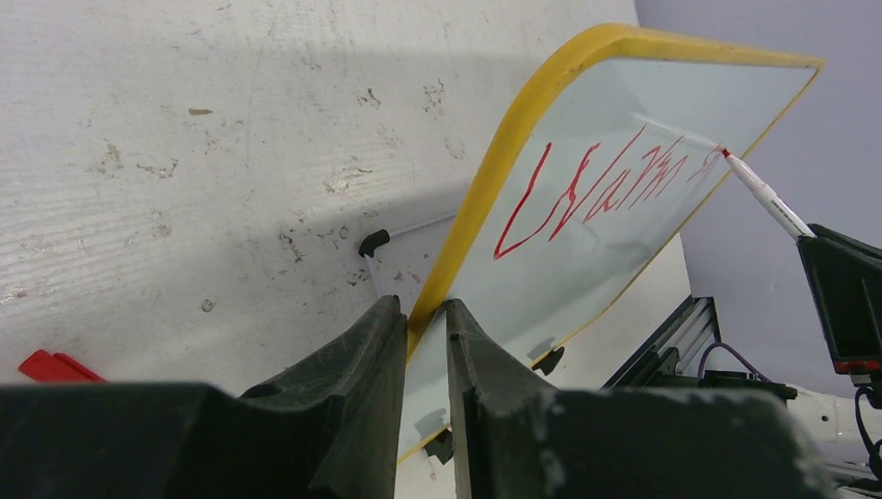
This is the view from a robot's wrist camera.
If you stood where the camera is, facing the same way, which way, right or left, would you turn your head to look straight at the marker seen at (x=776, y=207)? right
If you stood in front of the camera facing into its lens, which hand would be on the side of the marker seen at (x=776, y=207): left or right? left
